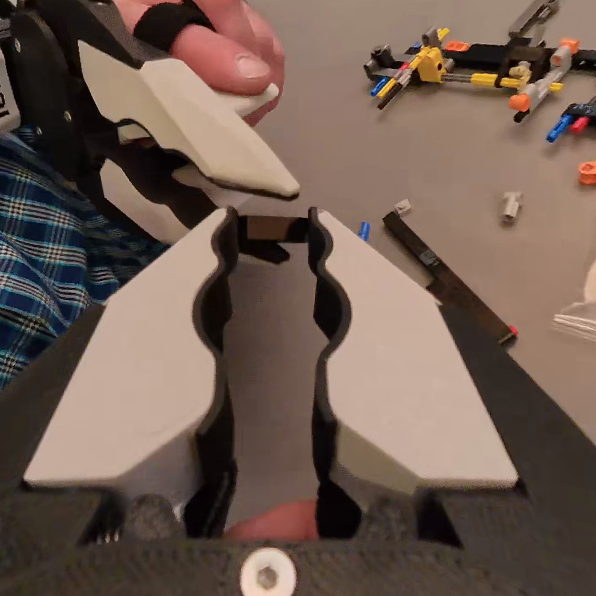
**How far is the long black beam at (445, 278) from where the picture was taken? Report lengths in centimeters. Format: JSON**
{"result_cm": 24.1}

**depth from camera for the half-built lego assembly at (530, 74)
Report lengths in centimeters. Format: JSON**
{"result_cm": 26.8}

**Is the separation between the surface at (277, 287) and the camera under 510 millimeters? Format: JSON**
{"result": true}

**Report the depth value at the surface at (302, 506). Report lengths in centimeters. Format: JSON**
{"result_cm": 22.5}

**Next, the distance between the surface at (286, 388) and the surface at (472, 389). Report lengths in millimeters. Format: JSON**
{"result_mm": 189}

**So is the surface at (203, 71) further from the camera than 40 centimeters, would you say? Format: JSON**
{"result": false}

